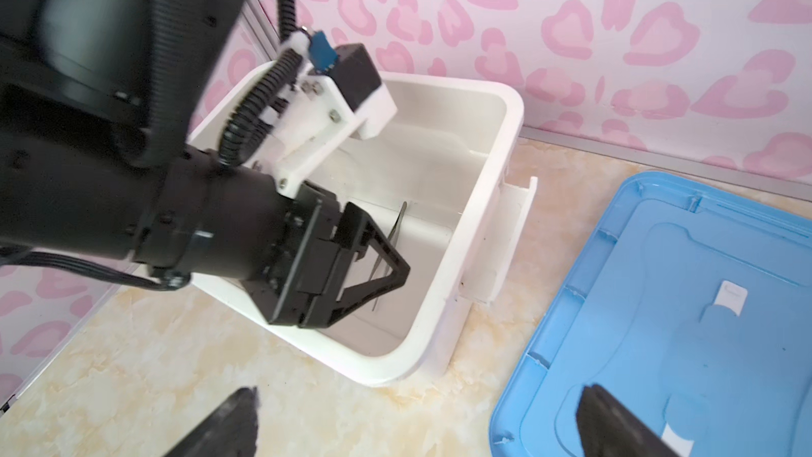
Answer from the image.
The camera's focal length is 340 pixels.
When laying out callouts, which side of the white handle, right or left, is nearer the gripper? left
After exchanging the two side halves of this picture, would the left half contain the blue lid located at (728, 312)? yes
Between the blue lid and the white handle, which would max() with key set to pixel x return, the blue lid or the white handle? the blue lid
